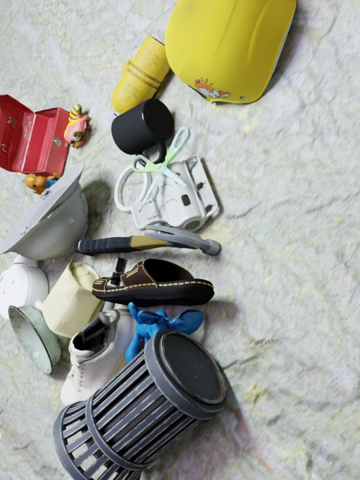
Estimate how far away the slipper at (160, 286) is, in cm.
98.9
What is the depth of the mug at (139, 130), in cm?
111.7
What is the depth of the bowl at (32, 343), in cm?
121.0
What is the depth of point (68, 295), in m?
1.129
